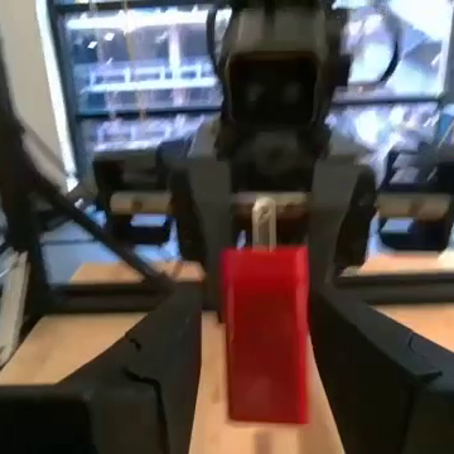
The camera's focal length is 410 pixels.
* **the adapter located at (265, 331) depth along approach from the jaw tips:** 0.4 inches
